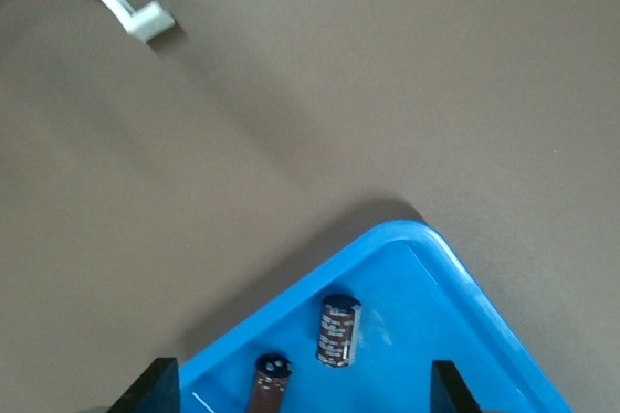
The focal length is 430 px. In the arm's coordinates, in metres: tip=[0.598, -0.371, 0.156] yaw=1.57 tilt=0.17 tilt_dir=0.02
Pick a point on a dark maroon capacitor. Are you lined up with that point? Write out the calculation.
Dark maroon capacitor: at (273, 368)
Where the gripper would land: (316, 250)
Gap right in the image ≈ -0.034 m
Gap up in the image ≈ -0.088 m
Image right, in the arm's axes = (cos(yaw), sin(yaw)) = (cos(1.57), sin(1.57)) = (0.001, 1.000)
Image up, in the arm's axes = (-sin(yaw), cos(yaw)) = (-1.000, 0.001)
Move = gap right × image right + gap up × image up = -0.034 × (0.001, 1.000) + (-0.088) × (-1.000, 0.001) = (0.088, -0.034) m
Goal = tip + move = (0.598, -0.371) + (0.088, -0.034) = (0.686, -0.405) m
Distance to move = √(0.088² + (-0.034)²) = 0.094 m
Lined up (within 0.02 m)? 0.094 ≥ 0.02, so no
